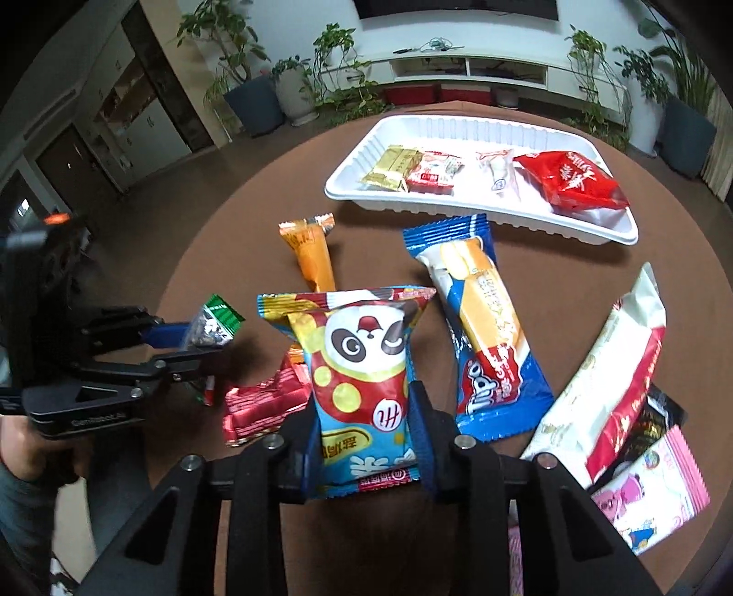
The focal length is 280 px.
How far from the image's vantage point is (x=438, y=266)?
5.60 inches

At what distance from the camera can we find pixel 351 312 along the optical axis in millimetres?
98

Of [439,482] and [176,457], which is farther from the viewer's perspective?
[176,457]

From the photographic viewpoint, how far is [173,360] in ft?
0.431

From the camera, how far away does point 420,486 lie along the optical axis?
0.121m

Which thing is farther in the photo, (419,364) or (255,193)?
(255,193)

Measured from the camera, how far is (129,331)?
4.53 inches

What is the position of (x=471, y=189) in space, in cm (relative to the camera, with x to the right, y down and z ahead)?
(9.3, -11.6, 22.2)

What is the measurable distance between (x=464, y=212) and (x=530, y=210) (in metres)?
0.051

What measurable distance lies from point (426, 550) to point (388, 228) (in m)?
0.221

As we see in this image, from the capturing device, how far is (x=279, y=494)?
0.061m

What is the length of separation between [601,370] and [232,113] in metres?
2.790

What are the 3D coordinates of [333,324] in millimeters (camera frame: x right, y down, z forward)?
(-12, 2, 96)

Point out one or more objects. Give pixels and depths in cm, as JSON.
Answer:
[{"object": "glossy panda-print pouch", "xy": [362, 362], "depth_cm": 9.4}, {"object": "ridged white plastic tray", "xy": [458, 126], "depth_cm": 26.2}]

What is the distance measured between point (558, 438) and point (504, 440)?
0.099 feet

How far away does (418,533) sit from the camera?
4.24 inches

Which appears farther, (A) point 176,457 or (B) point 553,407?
(A) point 176,457

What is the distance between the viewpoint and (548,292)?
15.7cm
